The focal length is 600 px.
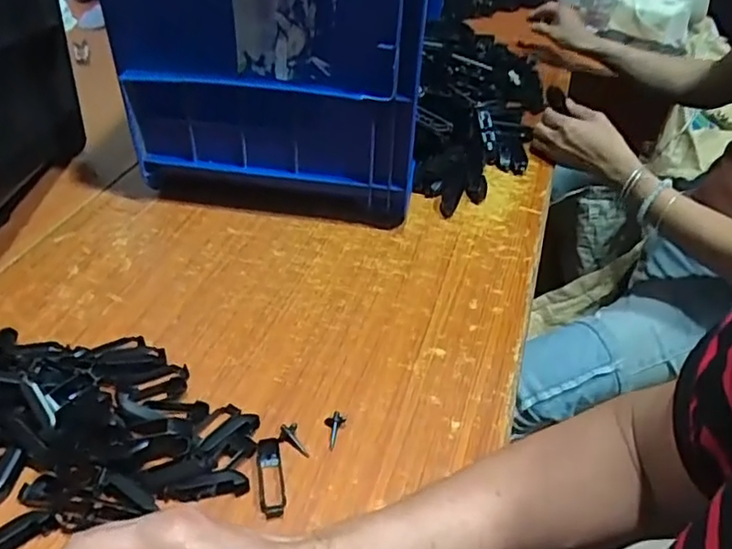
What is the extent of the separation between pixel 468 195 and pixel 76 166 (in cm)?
47.4

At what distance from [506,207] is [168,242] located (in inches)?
14.97

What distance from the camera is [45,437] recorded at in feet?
1.41

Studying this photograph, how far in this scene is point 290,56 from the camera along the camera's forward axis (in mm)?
565

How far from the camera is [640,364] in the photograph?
0.73m

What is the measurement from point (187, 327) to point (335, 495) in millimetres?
213

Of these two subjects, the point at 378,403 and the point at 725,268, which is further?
the point at 725,268

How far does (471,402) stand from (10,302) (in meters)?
0.43

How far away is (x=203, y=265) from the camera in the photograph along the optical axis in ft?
2.02

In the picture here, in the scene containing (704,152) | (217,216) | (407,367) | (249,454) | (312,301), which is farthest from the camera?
(704,152)

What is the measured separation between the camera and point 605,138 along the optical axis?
0.72 m

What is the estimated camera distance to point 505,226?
0.67 m

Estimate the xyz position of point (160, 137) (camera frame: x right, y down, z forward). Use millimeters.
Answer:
(-215, -144, 630)

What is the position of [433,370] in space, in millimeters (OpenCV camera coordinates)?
(58, 82, 517)

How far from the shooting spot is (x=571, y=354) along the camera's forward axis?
0.76 metres

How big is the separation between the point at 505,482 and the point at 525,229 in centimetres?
38.1

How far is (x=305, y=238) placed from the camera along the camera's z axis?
0.65 metres

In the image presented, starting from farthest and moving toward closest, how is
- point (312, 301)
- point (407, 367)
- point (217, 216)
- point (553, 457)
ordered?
point (217, 216)
point (312, 301)
point (407, 367)
point (553, 457)

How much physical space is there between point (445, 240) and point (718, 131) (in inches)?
30.02

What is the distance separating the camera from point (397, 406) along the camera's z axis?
48.6 cm

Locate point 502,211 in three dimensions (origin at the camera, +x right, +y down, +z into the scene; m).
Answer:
(0.156, -0.072, 0.691)

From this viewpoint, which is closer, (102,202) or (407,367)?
(407,367)

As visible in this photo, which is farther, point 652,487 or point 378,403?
point 378,403
